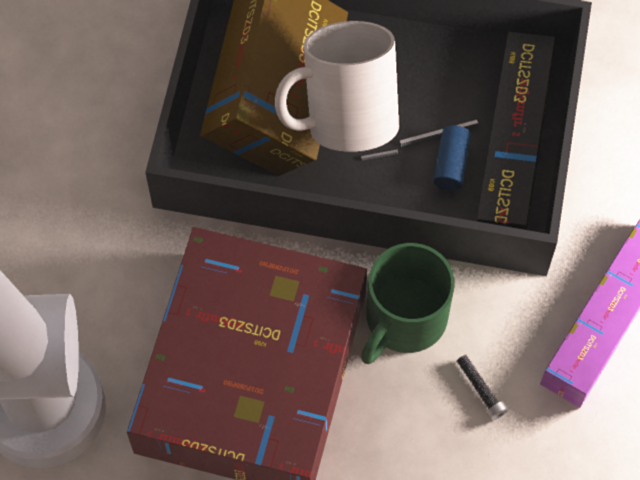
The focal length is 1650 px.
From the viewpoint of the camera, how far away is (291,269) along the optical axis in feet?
4.857

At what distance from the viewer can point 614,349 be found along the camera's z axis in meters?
1.487

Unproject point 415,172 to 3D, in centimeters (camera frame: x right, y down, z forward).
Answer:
(9.2, -6.5, 159.0)

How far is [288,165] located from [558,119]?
0.273 metres

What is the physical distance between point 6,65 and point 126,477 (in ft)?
1.463

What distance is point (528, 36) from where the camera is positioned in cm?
160.9

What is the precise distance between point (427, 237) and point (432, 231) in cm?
1.5

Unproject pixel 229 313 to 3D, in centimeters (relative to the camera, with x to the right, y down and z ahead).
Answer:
(-8.0, 6.5, 146.3)

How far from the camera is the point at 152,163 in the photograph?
1.512 meters

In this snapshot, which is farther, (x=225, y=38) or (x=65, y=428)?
(x=225, y=38)

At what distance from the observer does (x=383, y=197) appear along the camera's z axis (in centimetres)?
157.8

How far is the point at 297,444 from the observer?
1.413m

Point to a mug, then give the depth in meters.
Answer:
[408,295], 1.535 meters

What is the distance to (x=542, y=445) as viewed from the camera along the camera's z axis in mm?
1479

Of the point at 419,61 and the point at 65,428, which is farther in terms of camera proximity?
the point at 419,61

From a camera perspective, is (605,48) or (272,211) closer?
(272,211)

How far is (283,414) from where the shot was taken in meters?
1.424

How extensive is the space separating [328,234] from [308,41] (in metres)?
0.186
